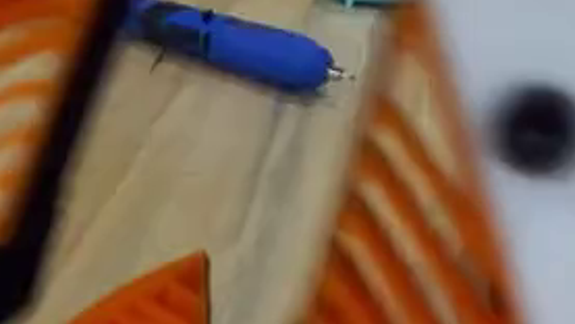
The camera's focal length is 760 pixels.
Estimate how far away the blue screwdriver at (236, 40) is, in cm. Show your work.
Real size ≈ 4.3 cm
Edges: (227, 71), (242, 22)
Size in the image = √((242 − 227)² + (71 − 22)²) = 51 px
Distance from the camera = focal length × real size ÷ size in the image = 760 × 4.3 ÷ 51 = 64.1 cm
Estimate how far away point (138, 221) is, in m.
0.473
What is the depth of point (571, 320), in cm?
10.5
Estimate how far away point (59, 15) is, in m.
0.140
